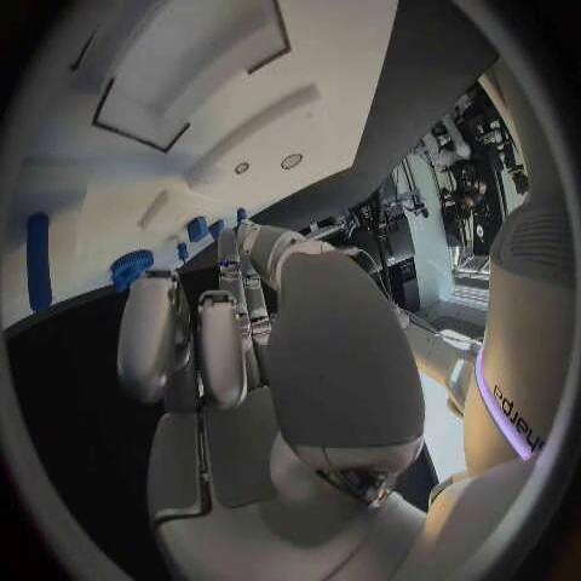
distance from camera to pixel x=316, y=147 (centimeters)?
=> approx. 13.8 cm
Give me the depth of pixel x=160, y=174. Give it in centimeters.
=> approx. 8.1 cm
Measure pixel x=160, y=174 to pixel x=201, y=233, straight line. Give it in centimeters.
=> approx. 8.3 cm
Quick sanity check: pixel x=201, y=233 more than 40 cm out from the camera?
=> no
